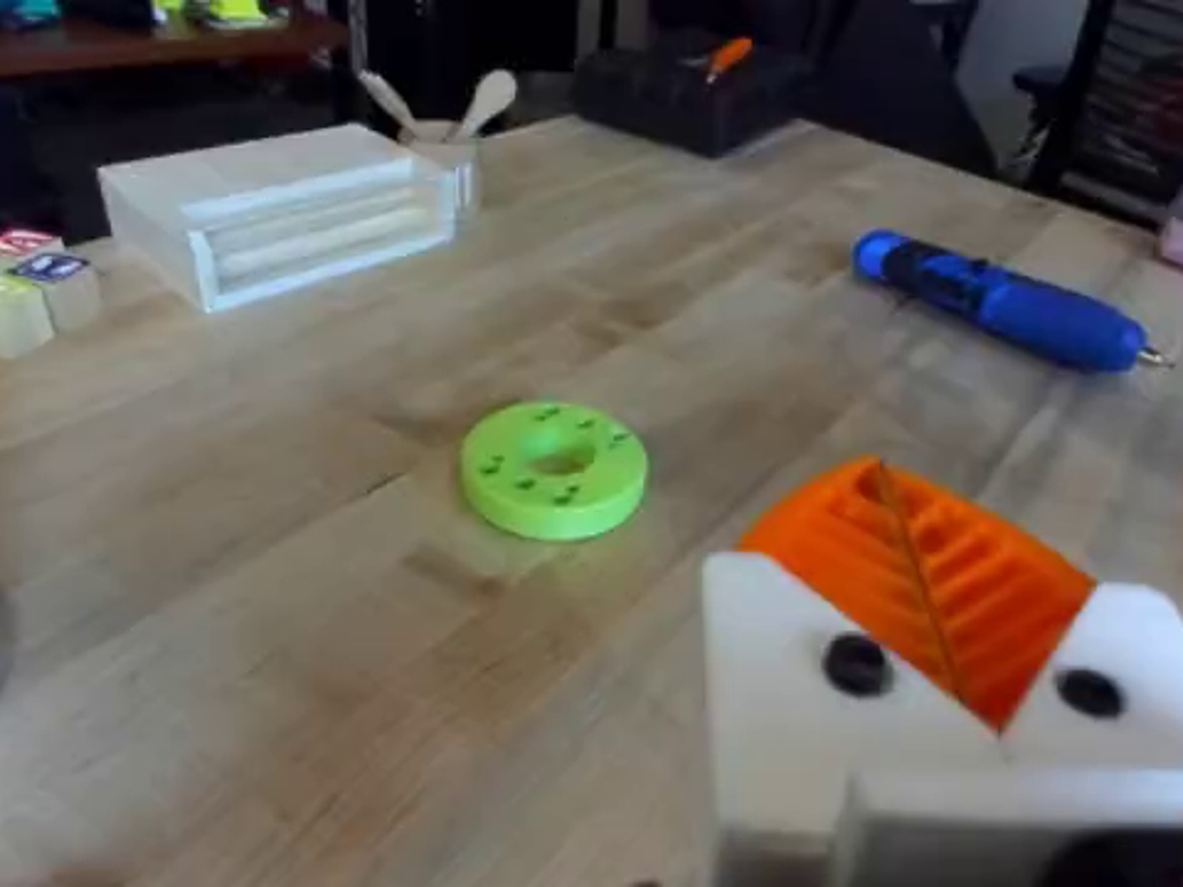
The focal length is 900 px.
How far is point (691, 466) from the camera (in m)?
0.476
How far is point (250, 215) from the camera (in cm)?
55.6
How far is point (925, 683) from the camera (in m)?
0.108
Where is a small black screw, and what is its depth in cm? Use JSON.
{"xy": [856, 666], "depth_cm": 11.0}
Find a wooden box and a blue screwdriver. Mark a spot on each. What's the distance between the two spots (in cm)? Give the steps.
Wooden box: at (255, 218), depth ≈ 55.7 cm
Blue screwdriver: at (1070, 328), depth ≈ 59.4 cm
Offset across the image ≈ 52.7 cm
Depth offset = 59.4 - 55.7 = 3.7 cm
Straight-line distance = √(offset across the image² + depth offset²) = √(52.7² + 3.7²) = 52.8 cm
